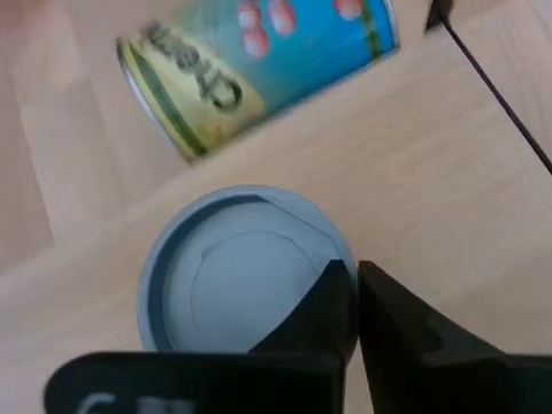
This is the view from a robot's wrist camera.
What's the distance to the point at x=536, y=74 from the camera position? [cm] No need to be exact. 16 centimetres
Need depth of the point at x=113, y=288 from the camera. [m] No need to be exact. 0.15 metres
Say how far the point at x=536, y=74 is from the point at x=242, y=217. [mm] 156 millimetres
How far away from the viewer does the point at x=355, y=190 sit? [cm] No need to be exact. 13 centimetres
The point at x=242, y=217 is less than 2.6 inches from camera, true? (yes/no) no
